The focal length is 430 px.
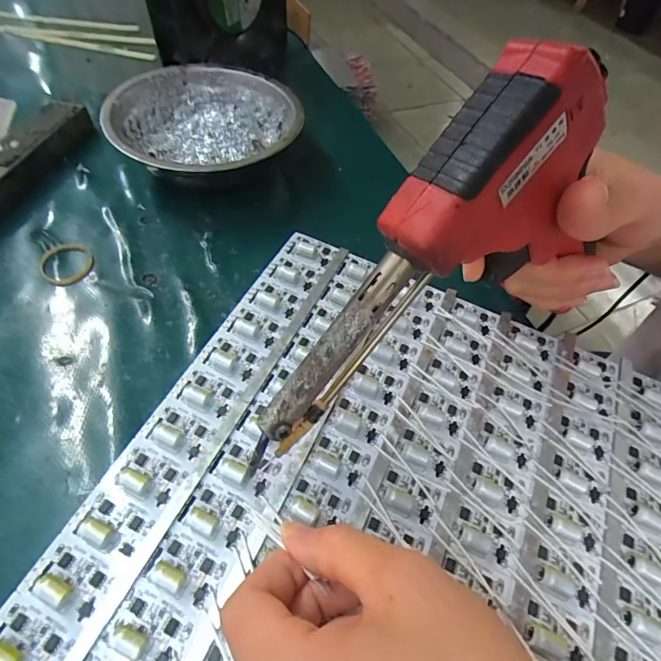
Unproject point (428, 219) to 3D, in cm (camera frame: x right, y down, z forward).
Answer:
(3.3, -3.7, 14.2)

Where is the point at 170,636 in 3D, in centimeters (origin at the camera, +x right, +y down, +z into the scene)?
(-6.0, 11.5, 16.0)

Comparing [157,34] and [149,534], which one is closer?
[149,534]

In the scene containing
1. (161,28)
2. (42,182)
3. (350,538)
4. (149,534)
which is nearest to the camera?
(350,538)

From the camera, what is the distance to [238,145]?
0.304m

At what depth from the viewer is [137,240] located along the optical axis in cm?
27.3

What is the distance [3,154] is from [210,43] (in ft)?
0.681

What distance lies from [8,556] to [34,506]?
1.9 centimetres

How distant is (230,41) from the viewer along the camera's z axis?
39.0cm

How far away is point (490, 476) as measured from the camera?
7.94 inches

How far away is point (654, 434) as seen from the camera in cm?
21.4

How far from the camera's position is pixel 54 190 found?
0.957ft

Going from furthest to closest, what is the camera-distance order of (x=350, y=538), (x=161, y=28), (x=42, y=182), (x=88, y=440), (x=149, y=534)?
(x=161, y=28) → (x=42, y=182) → (x=88, y=440) → (x=149, y=534) → (x=350, y=538)

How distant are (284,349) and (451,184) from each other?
0.125 meters

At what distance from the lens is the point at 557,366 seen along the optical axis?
23.5 cm

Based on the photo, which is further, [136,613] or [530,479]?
[530,479]

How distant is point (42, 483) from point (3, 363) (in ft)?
0.238

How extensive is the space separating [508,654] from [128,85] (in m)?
0.375

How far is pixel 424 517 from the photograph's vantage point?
0.189 meters

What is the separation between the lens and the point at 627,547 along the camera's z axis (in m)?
0.188

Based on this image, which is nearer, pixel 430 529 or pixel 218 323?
pixel 430 529

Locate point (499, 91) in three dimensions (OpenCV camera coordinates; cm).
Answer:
(5.6, -7.9, 14.0)

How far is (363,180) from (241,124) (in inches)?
3.84
